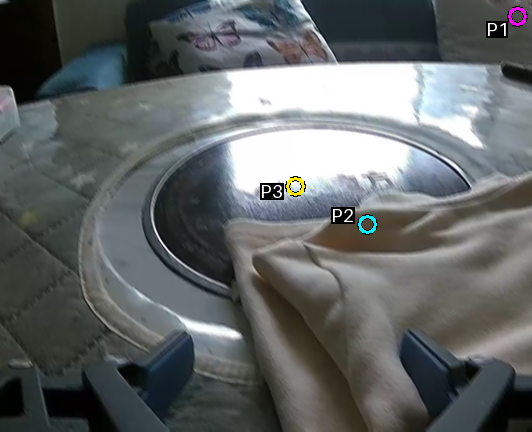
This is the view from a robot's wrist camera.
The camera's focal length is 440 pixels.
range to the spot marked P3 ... 304 mm
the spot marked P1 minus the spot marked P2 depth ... 1458 mm
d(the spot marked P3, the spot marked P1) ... 2039 mm
